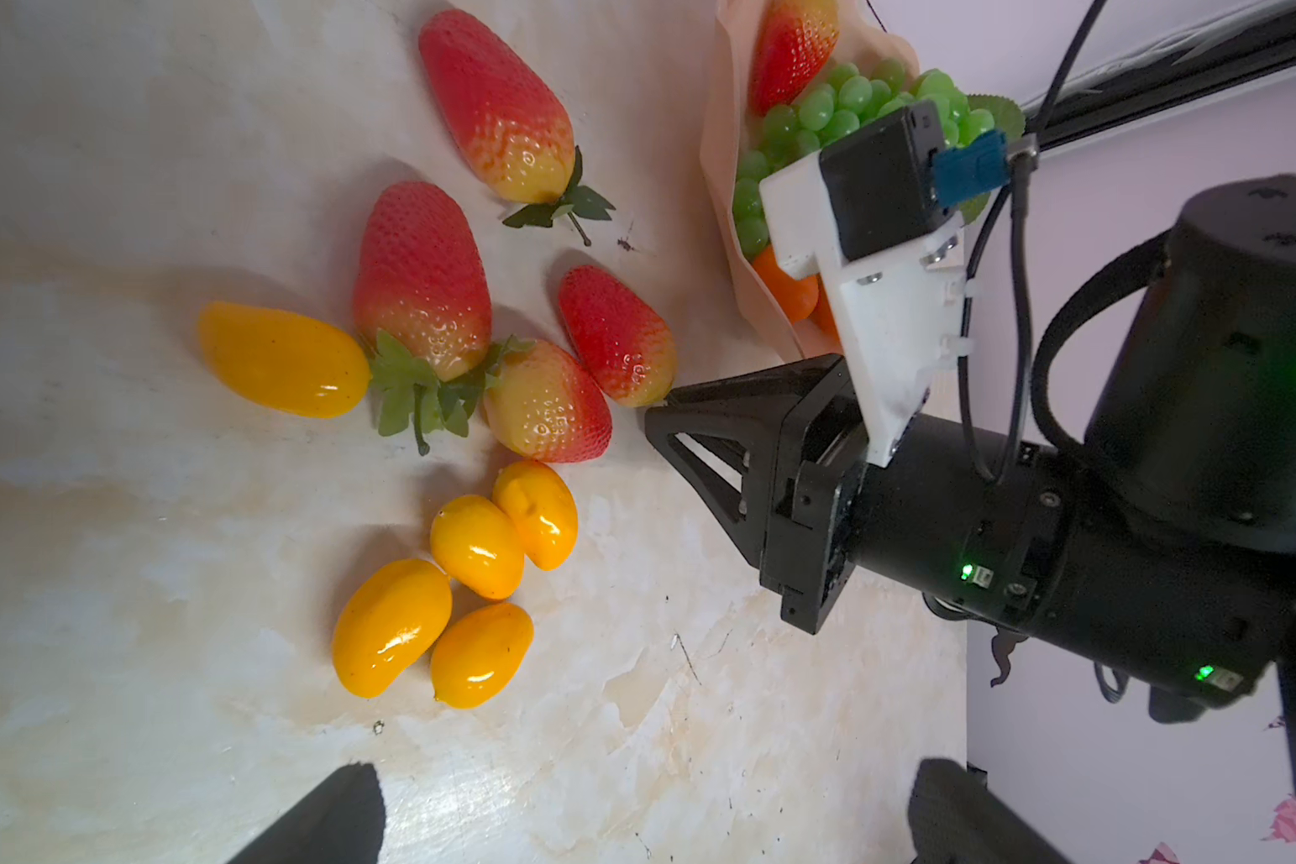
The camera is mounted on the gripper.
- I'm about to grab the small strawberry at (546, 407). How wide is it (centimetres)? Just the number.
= 4
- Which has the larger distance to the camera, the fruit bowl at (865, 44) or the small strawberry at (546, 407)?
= fruit bowl
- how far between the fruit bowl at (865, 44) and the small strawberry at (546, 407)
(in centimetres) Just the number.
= 33
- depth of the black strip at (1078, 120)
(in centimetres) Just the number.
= 67
